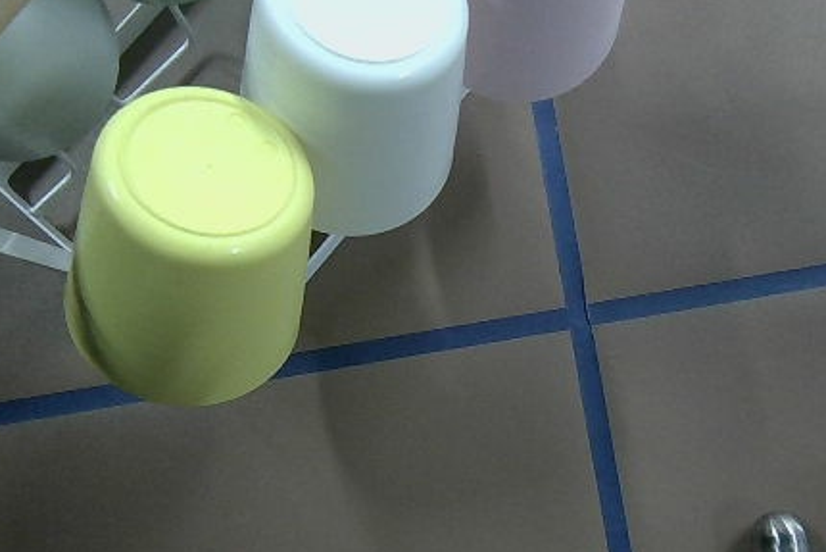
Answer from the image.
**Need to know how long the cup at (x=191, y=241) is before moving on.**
About 9.8cm

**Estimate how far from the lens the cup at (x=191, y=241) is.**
About 23.0cm

